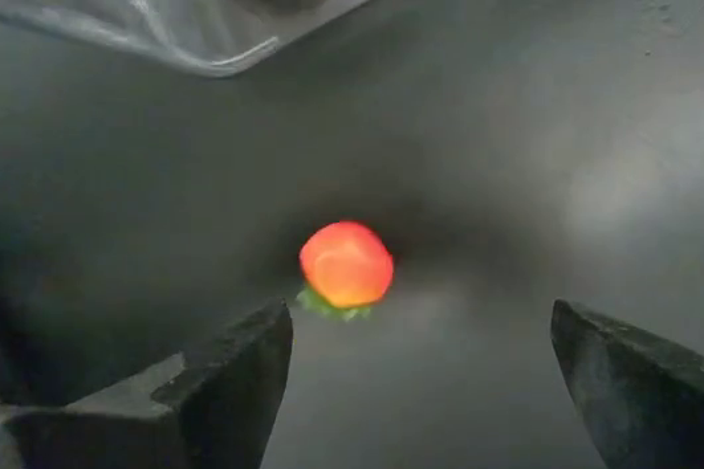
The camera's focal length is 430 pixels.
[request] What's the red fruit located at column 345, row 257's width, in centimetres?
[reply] The red fruit located at column 345, row 257: about 2.9 centimetres.
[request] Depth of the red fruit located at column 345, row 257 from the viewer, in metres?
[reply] 0.146 metres or so.
